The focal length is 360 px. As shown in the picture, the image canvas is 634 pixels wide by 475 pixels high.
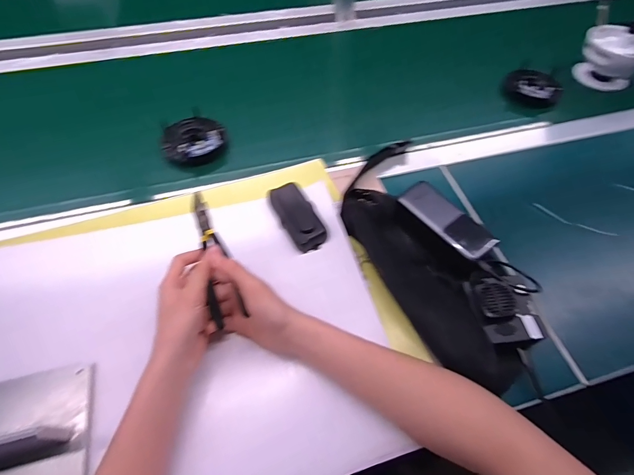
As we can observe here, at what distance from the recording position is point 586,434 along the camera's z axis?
1.132m

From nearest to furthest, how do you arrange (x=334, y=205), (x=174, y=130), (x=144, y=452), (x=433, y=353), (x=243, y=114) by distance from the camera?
(x=144, y=452), (x=433, y=353), (x=334, y=205), (x=174, y=130), (x=243, y=114)

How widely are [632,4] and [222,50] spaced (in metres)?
1.137

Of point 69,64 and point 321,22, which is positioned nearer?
point 69,64

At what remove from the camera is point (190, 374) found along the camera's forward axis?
0.366 meters

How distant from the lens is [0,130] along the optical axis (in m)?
0.680

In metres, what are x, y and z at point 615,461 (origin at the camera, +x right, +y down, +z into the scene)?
(0.909, 0.682, 1.087)

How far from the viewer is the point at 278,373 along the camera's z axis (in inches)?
15.79

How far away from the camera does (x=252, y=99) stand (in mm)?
905

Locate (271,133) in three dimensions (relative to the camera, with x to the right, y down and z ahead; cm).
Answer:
(-12.2, -27.7, 95.0)

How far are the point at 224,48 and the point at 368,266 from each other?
669 mm

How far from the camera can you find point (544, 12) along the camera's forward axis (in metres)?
0.707

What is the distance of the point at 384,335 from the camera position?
0.419m

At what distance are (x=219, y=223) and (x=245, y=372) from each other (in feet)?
0.664

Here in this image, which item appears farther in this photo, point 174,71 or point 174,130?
point 174,71

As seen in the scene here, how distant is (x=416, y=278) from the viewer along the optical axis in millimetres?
426

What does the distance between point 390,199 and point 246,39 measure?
0.586 m

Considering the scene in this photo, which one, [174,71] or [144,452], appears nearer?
[144,452]

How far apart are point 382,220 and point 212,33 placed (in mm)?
638

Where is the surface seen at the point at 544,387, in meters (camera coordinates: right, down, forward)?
(0.246, 0.162, 0.386)

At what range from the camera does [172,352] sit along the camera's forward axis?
0.347 m

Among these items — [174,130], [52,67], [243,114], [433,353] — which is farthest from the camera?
[243,114]

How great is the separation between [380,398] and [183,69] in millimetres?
826
